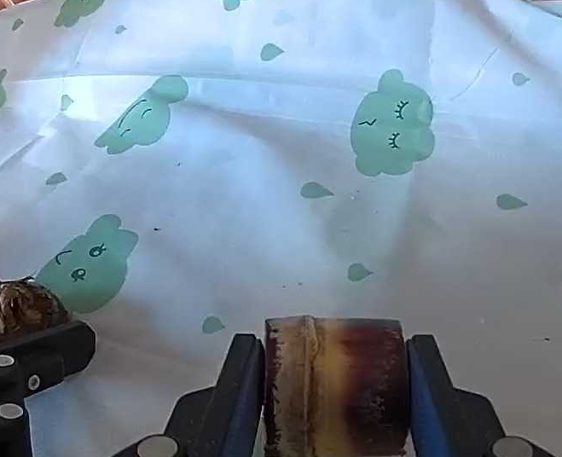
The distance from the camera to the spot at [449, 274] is 18.5 cm.
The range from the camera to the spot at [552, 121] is 23.0 cm.
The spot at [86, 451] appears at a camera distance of 15.1 cm.
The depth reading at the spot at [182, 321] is 18.8 cm.
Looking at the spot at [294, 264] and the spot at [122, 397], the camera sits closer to the spot at [122, 397].
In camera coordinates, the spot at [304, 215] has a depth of 21.8 cm.
